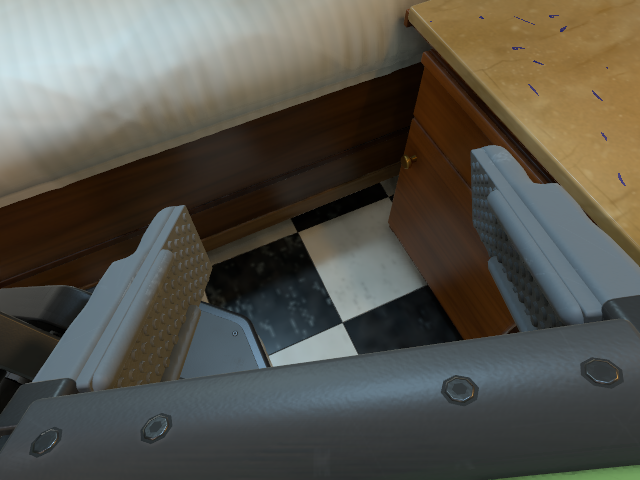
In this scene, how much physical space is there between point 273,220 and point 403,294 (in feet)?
1.03

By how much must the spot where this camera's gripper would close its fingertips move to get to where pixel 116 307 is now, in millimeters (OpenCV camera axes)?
(-53, 26, -44)

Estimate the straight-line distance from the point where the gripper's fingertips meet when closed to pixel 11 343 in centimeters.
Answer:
16.5

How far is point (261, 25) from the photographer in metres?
0.56

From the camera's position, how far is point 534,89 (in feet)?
1.63

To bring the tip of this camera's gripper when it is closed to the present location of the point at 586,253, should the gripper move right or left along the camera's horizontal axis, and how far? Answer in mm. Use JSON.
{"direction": "right", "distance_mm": 50}

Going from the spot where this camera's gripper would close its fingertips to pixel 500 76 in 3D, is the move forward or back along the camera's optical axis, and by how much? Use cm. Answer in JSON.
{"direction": "forward", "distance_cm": 35.4}

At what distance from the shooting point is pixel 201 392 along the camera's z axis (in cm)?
6.8

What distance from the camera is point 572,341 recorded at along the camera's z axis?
0.201 feet

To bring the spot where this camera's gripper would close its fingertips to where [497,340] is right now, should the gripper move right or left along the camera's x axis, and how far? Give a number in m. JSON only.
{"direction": "right", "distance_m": 0.022}

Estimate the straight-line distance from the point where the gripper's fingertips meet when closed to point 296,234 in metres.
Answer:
0.86

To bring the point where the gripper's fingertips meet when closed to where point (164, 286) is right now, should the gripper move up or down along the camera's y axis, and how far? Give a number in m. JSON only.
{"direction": "down", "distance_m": 0.022}

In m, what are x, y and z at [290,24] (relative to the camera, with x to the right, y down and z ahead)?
(-0.038, -0.277, 0.570)

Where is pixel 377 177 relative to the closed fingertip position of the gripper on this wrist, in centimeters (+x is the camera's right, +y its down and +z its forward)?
(11.7, -12.2, 77.8)

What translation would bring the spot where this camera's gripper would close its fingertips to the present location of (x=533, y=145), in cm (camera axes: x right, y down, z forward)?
(22.1, -9.0, 31.3)

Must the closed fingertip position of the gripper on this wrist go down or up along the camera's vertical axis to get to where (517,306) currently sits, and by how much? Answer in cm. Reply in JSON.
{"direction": "down", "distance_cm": 2.6}

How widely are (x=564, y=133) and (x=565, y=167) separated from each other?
0.151 ft

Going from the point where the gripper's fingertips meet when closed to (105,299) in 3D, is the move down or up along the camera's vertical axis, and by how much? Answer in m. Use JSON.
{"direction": "down", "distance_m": 0.024}

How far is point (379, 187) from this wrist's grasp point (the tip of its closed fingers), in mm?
942

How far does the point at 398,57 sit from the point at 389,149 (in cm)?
23.2
